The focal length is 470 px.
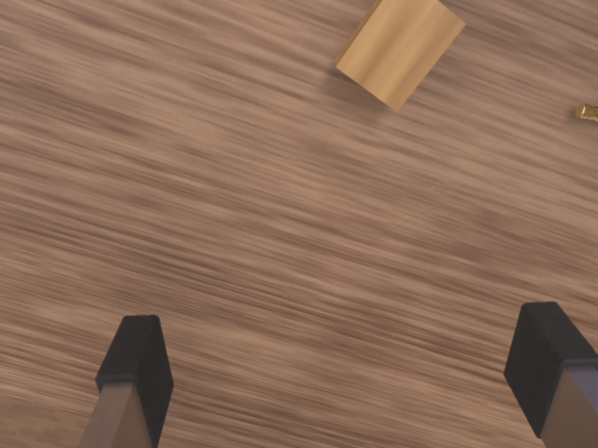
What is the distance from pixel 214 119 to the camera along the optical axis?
171mm

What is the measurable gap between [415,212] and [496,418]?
127 millimetres

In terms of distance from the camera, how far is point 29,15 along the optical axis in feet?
0.516

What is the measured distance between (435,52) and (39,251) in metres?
0.176

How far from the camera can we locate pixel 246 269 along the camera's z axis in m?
0.201

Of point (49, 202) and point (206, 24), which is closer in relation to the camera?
point (206, 24)

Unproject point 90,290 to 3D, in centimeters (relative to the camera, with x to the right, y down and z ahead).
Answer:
(-9.3, 3.0, 20.9)

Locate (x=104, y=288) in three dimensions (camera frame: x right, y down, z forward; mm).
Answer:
(-87, 29, 209)

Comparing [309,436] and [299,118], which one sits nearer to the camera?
[299,118]

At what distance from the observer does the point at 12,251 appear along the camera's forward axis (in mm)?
201

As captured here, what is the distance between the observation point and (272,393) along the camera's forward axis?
0.234m

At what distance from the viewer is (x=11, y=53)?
0.536ft

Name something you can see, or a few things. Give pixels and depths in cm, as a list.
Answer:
- block (397,47): 14.3 cm

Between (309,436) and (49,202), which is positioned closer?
(49,202)

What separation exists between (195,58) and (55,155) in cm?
6.8

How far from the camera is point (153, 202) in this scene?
18.8 centimetres

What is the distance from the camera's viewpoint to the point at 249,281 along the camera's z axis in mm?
204

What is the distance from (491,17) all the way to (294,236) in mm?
105
